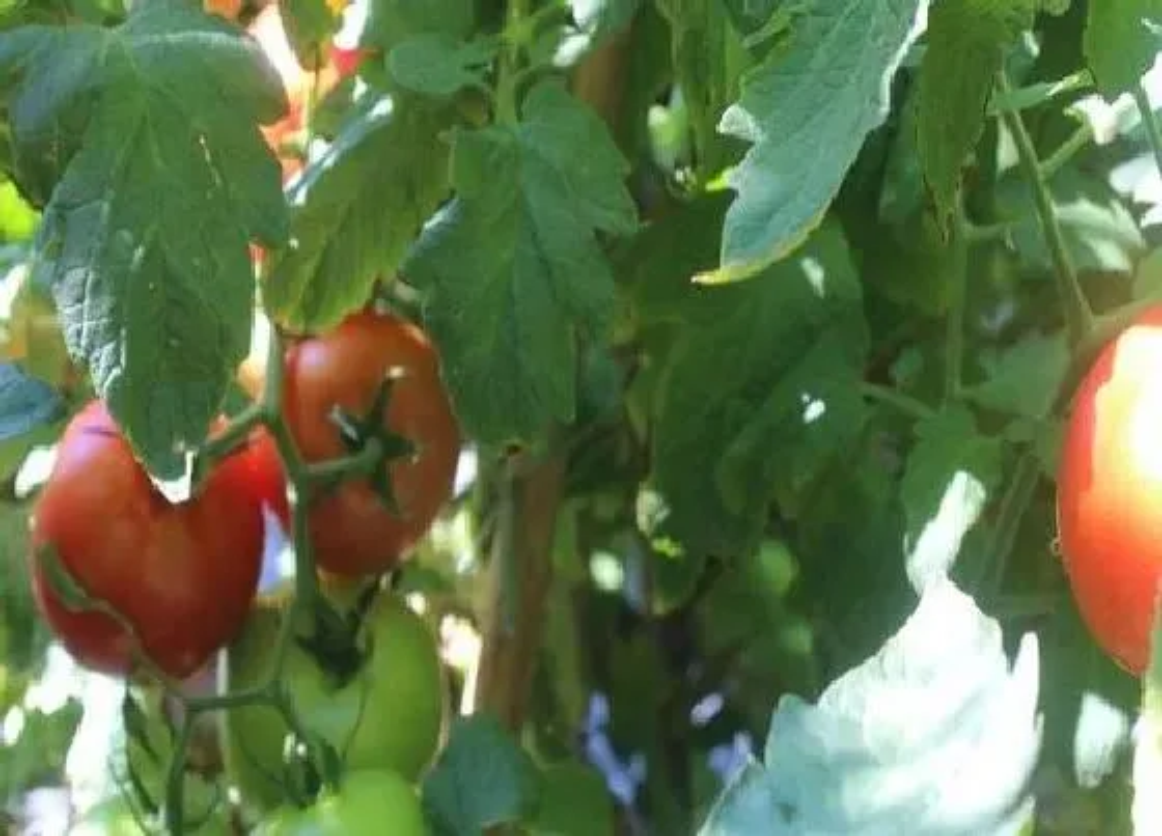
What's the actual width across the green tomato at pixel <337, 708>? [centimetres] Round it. ~6 centimeters
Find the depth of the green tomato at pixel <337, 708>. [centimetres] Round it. ~83 centimeters
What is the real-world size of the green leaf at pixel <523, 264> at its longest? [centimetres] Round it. ~9 centimeters
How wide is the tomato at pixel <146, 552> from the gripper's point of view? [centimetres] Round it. ~7 centimeters
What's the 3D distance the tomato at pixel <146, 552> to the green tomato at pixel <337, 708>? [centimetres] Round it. ~7 centimeters
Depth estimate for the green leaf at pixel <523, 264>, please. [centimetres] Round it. ~78 centimeters
